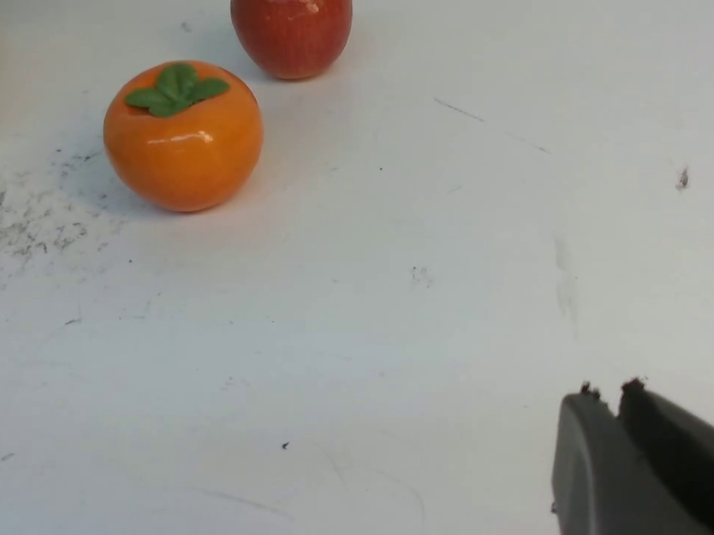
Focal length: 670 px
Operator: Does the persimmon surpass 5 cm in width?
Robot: Yes.
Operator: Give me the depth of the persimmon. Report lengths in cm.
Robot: 33.3
